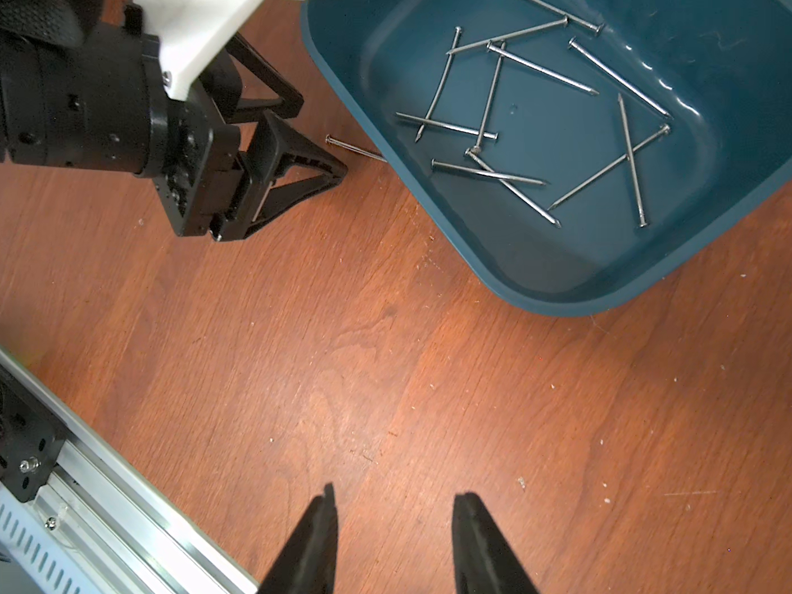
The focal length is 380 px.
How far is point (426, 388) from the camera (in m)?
0.248
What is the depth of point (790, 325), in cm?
19.9
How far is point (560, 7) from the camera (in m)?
0.237
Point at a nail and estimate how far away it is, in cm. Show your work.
Pixel: (492, 48)
Opposite edges: (487, 49), (593, 95)
Size in pixels = √((593 − 487)² + (95 − 49)²) = 116 px
Physical size ≈ 7.3 cm
Distance = focal length × physical size ÷ size in pixels = 380 × 7.3 ÷ 116 = 23.9 cm
